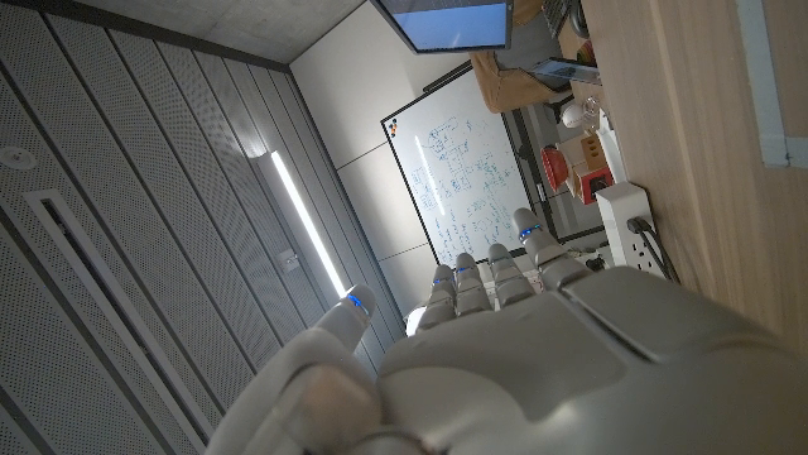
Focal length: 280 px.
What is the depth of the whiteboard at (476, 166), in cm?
191.4
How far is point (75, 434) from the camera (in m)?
0.874
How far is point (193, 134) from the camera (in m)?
1.482
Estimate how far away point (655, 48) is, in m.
0.270
